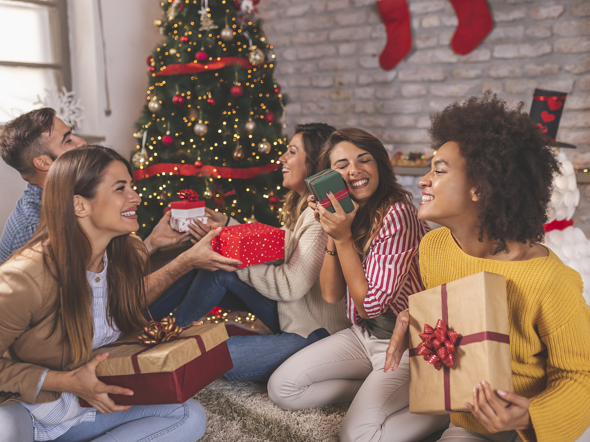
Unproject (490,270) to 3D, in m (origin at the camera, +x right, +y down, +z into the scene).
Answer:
(0.51, 0.13, 1.26)

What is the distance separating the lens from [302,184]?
2354 mm

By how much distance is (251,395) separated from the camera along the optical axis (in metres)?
2.04

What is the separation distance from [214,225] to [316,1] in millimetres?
2431

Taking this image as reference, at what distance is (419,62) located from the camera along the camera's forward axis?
3.61 metres

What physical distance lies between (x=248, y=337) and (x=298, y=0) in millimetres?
3100

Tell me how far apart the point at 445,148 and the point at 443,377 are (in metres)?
0.60

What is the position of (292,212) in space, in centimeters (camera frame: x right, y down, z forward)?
(-1, -4, 244)

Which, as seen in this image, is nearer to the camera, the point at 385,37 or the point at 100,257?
the point at 100,257

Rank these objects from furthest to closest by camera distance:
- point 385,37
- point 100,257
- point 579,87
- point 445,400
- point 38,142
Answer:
1. point 385,37
2. point 579,87
3. point 38,142
4. point 100,257
5. point 445,400

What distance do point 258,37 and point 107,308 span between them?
241cm

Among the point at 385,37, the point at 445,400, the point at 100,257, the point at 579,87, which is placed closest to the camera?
the point at 445,400

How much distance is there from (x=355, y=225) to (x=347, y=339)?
462mm

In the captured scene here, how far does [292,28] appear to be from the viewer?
13.6ft

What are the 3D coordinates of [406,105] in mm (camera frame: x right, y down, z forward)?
(851, -884, 3719)

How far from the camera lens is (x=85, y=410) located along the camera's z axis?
142cm

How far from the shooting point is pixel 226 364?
5.03 ft

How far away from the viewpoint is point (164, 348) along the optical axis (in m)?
1.33

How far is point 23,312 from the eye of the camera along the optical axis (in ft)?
4.13

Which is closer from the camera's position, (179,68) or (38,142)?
(38,142)

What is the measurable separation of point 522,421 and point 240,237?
1.25 m

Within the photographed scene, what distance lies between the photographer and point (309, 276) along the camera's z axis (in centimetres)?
205

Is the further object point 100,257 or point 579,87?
point 579,87
